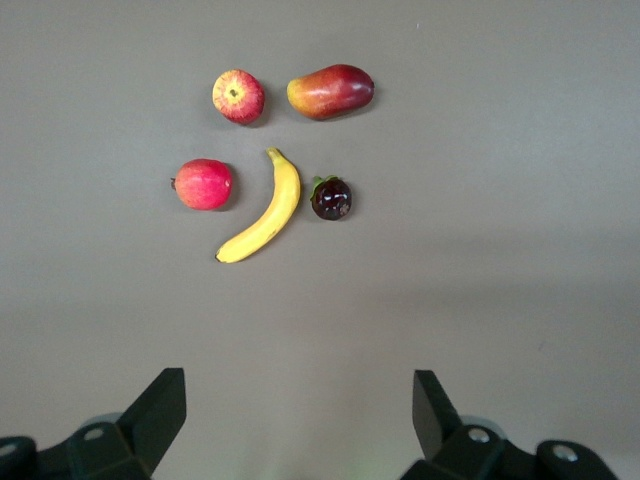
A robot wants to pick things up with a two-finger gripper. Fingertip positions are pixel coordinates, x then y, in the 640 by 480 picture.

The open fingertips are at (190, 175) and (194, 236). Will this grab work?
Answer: No

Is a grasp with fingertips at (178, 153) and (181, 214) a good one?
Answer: No

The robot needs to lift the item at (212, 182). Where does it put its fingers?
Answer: [[205, 153], [206, 216]]

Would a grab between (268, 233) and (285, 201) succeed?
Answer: No

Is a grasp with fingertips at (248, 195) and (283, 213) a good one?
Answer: No

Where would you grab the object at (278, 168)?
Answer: [[258, 209], [293, 226]]

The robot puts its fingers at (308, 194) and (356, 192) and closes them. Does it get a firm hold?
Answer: Yes

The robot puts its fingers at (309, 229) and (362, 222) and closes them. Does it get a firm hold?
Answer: No

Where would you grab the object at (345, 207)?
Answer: [[310, 178], [352, 216]]

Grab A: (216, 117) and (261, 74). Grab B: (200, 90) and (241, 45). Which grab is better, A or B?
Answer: A

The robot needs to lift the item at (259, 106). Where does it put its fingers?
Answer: [[222, 123], [261, 74]]

